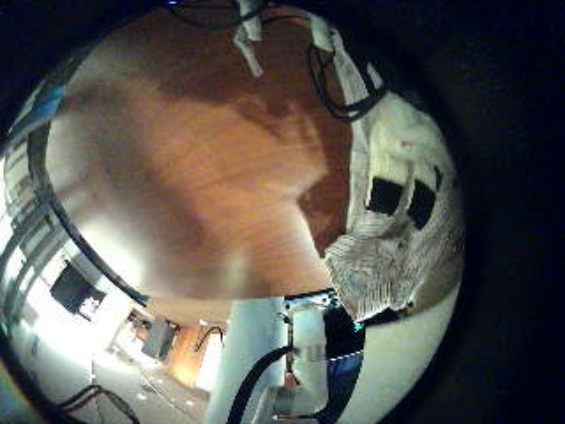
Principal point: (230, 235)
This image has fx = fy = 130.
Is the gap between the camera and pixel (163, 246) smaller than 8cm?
no
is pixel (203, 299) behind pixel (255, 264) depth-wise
yes
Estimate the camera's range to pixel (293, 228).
13.4cm
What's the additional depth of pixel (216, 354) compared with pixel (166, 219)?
278.5cm
